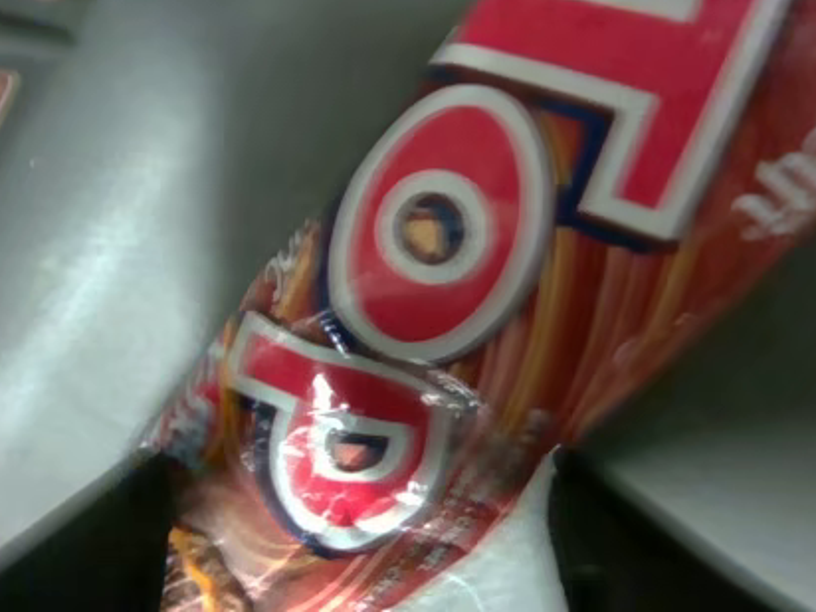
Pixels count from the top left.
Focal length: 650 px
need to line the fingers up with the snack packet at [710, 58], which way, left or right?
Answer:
right
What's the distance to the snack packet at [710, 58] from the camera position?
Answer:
6.4cm
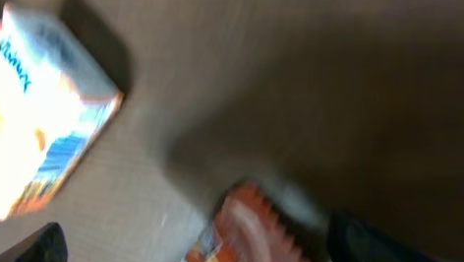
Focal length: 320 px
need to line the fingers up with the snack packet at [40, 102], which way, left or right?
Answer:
left
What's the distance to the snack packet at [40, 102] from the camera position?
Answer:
10.7cm
